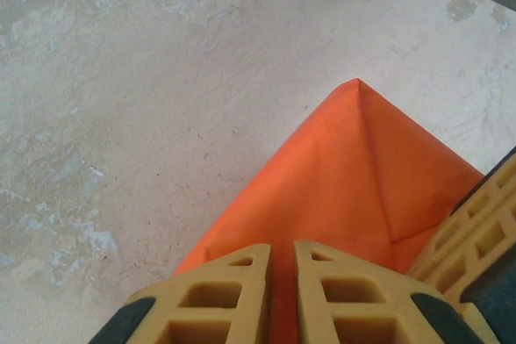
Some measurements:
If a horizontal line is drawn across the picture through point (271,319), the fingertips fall above it.
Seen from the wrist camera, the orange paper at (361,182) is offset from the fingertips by 1 inch to the right.
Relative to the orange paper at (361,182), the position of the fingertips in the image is lower.
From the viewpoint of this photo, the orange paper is 4 inches away.
